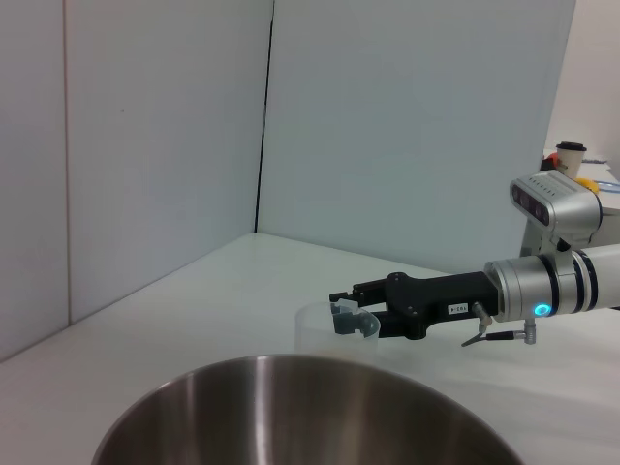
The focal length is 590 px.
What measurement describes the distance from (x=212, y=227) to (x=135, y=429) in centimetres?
51.2

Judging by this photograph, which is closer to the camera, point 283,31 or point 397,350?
point 397,350

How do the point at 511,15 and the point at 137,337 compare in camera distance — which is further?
the point at 511,15

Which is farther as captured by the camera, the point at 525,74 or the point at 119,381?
the point at 525,74

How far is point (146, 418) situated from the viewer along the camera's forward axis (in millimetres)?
327

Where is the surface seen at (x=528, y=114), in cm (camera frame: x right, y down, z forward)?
(28.9, -15.5, 76.4)

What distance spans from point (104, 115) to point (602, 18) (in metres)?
2.07

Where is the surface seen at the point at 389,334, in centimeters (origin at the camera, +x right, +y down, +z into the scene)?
(7.6, 8.8, 52.1)

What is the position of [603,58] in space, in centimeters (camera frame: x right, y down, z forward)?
(106.8, -63.1, 212.5)

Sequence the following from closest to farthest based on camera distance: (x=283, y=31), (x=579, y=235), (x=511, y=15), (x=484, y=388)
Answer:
(x=579, y=235) → (x=484, y=388) → (x=511, y=15) → (x=283, y=31)

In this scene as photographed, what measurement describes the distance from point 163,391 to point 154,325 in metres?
0.28

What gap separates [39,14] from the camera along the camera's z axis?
1.567ft

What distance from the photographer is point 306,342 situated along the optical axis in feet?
1.57

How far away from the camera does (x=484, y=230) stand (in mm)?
819

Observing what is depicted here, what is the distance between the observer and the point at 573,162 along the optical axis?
1.92 meters

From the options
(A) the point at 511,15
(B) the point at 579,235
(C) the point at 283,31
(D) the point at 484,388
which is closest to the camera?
(B) the point at 579,235

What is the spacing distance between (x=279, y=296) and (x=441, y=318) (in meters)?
0.24

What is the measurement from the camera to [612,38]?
2.10 m

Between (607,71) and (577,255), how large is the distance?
1.94 m

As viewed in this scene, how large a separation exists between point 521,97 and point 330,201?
29.6cm

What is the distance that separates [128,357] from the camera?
1.782ft

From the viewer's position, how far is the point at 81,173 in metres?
0.56

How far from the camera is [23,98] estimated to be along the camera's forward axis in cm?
48.1
